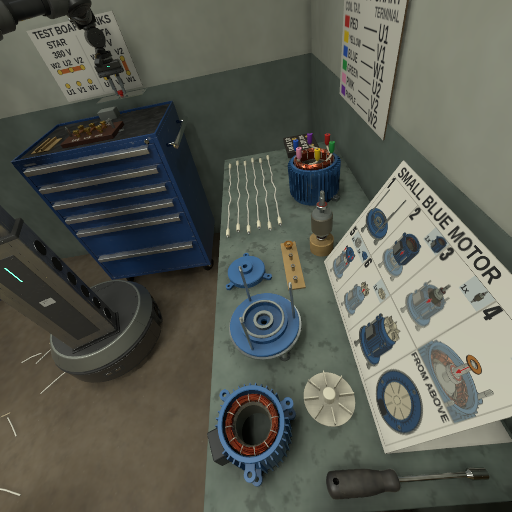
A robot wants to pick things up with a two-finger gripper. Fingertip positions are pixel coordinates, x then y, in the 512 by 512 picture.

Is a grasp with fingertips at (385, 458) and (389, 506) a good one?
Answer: Yes

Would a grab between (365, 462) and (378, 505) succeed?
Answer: Yes

